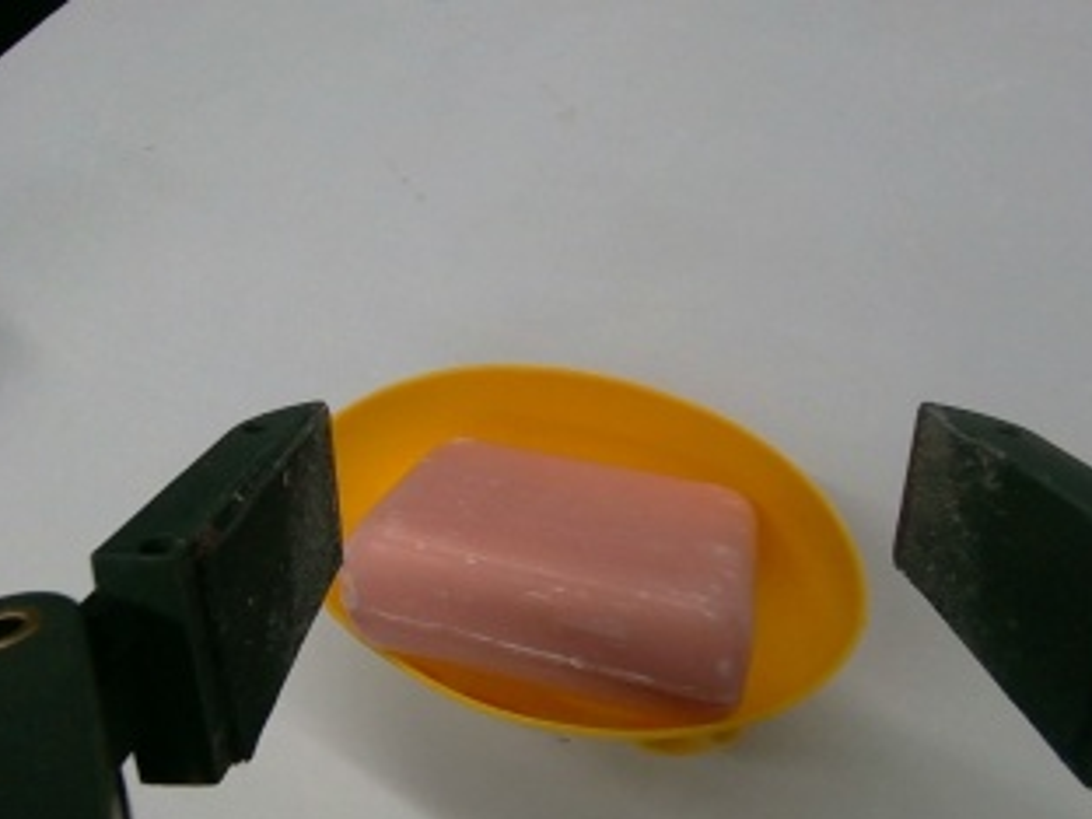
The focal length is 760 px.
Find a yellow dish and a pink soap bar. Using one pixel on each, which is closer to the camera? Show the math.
Yellow dish: at (565, 411), depth ≈ 18.3 cm
Pink soap bar: at (547, 568), depth ≈ 13.6 cm
Compare the depths: 13.6 < 18.3
Closer: pink soap bar
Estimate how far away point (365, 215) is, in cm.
30.6
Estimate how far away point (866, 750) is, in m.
0.174
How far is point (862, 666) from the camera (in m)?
0.184
